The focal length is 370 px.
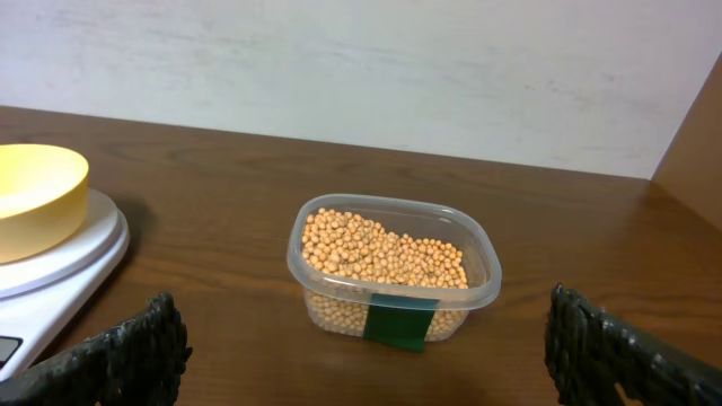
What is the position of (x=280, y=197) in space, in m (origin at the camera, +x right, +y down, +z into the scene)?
(-0.095, -0.004, 0.454)

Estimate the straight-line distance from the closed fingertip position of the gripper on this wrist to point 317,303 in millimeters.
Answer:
180

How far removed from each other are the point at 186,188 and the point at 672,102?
0.770 metres

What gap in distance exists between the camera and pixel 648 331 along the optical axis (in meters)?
0.341

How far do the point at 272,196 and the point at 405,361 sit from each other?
261 millimetres

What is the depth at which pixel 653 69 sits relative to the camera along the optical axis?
0.578 meters

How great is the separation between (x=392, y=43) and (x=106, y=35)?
411 mm

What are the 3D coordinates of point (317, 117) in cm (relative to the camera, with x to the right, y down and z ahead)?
(-6.4, -13.4, 59.2)

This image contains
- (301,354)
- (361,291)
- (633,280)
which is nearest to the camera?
(361,291)

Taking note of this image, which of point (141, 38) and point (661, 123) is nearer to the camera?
point (141, 38)

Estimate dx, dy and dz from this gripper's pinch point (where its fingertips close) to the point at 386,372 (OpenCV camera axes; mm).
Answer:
(21, 90, 171)

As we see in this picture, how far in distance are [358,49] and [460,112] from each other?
195 millimetres

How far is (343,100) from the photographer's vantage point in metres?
0.580

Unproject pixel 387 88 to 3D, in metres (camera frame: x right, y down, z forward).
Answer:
(0.047, -0.176, 0.573)

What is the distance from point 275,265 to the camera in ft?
1.145

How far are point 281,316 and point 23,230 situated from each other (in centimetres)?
18.8

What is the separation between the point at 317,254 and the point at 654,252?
1.507ft

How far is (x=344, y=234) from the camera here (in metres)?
0.294

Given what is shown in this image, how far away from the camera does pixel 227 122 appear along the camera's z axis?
1.932 ft

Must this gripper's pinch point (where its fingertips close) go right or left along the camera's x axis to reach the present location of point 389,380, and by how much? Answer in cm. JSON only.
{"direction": "right", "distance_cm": 2.3}

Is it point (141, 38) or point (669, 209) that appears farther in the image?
point (669, 209)

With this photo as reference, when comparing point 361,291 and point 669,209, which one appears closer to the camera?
point 361,291

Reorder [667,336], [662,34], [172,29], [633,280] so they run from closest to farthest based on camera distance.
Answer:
[667,336] → [633,280] → [172,29] → [662,34]

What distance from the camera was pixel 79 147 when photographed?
0.520m

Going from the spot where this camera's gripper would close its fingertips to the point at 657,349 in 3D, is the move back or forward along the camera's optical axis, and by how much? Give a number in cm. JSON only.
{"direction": "back", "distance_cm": 3.0}

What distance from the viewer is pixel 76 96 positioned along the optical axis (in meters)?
0.562

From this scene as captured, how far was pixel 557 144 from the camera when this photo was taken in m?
0.637
